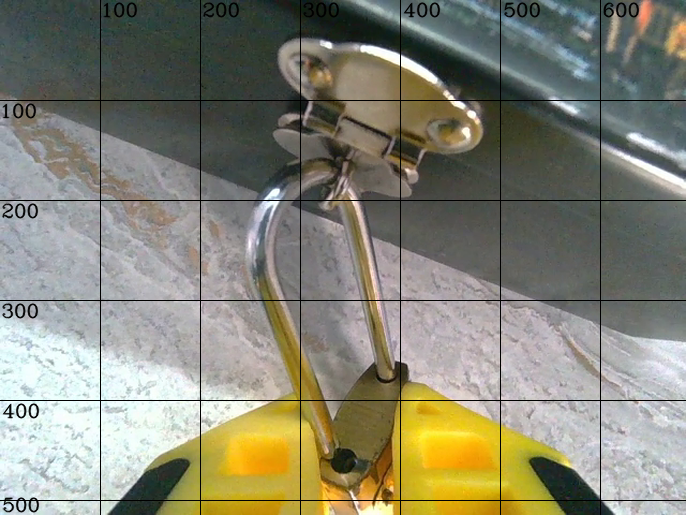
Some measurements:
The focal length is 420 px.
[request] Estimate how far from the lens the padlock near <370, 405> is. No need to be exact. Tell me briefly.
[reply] Roughly 92 millimeters.
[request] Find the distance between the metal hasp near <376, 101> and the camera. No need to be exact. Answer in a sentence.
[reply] I'd estimate 52 millimeters.
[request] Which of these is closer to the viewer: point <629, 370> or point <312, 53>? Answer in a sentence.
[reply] Point <312, 53> sits closer.
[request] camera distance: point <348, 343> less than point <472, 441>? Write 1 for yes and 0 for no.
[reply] 0
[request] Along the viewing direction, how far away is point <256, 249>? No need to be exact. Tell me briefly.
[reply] Roughly 59 millimeters from the viewpoint.
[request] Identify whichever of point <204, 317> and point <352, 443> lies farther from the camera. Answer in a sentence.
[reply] Point <204, 317> sits farther back.
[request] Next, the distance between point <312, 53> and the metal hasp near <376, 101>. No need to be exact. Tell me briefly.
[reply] Best guess: 10 millimeters.
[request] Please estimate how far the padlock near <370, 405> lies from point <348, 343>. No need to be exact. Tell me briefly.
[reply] Roughly 29 millimeters in a straight line.
